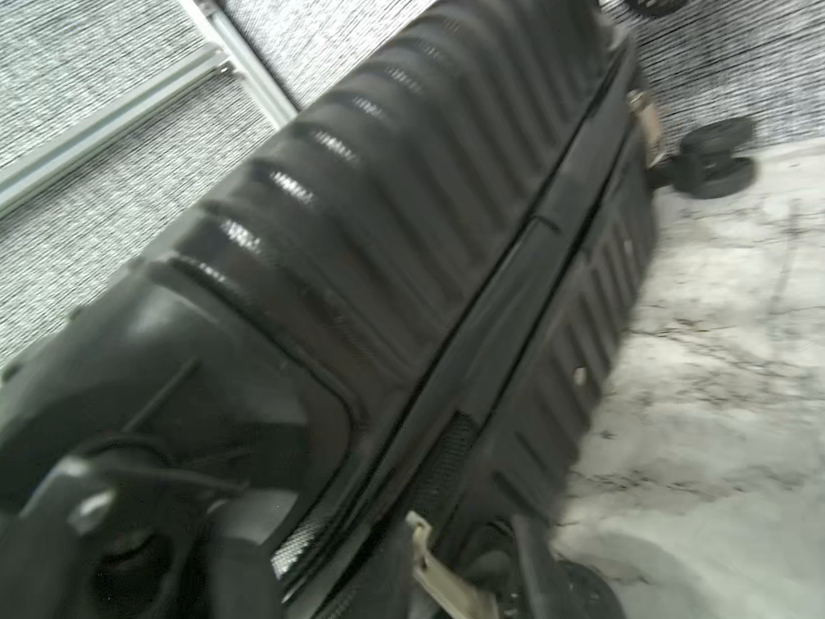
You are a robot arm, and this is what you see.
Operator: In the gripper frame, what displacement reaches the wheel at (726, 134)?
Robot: right: 226mm / up: 82mm / forward: 303mm
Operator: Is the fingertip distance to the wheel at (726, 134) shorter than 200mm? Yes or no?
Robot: no
